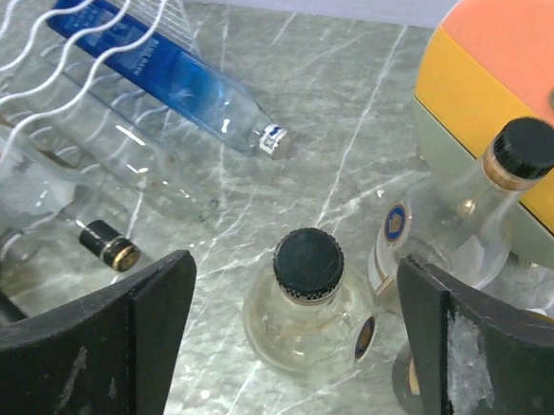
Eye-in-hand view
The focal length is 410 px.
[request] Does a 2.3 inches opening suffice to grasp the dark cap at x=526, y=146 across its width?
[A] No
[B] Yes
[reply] B
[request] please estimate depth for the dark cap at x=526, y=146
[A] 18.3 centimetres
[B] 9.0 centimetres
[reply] A
